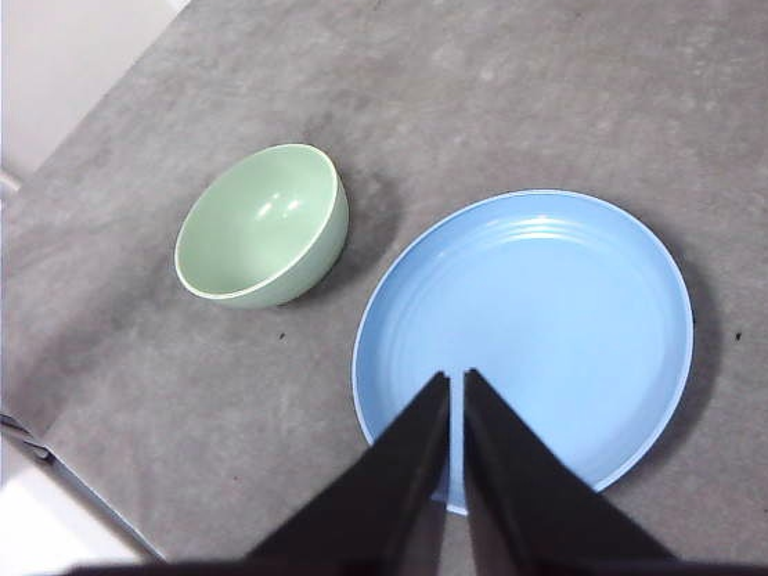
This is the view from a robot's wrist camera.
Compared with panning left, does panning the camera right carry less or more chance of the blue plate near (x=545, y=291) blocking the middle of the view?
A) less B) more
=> B)
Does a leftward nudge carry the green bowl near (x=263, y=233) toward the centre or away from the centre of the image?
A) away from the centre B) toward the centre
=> A)
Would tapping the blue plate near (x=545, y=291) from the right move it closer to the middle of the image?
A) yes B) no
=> A)
